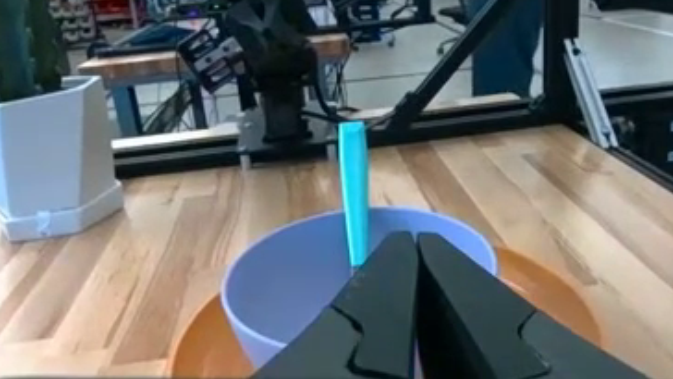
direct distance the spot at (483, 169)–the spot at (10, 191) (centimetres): 50
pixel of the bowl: (281, 305)
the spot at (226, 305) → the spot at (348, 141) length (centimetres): 15
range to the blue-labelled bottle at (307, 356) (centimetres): not in view
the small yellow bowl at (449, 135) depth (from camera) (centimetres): not in frame
